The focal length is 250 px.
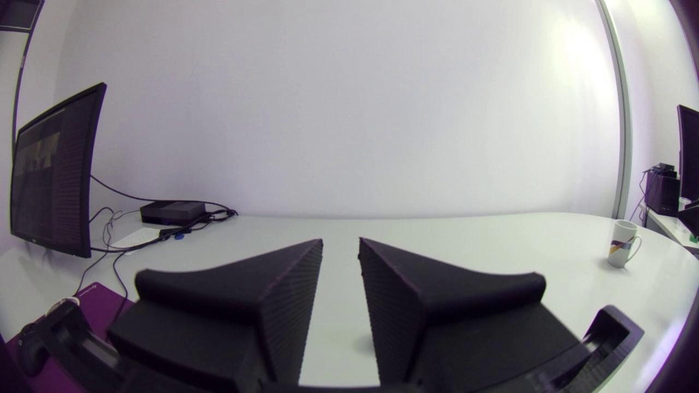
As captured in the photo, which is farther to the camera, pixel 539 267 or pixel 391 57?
pixel 391 57

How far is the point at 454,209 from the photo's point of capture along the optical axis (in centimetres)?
78.2

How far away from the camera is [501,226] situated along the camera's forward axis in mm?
646

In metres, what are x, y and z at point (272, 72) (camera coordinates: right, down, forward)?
(-0.221, -0.353, 0.750)

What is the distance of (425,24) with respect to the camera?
2.243 feet

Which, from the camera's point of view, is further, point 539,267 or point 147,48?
point 147,48

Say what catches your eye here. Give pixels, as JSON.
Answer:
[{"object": "distant cup", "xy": [622, 242]}]

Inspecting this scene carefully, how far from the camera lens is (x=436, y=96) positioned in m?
0.725

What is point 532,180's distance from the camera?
0.739 meters

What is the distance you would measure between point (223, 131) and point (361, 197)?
532mm

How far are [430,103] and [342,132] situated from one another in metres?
0.299

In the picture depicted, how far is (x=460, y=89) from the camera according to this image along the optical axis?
71.3 cm

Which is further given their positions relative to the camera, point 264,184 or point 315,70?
point 264,184

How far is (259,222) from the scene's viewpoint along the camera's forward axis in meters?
0.763

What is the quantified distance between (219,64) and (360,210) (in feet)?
2.362

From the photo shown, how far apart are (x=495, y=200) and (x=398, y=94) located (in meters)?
0.510

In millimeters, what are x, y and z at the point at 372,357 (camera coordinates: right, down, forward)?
(42, 219, 245)

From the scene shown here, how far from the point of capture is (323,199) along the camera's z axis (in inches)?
31.83
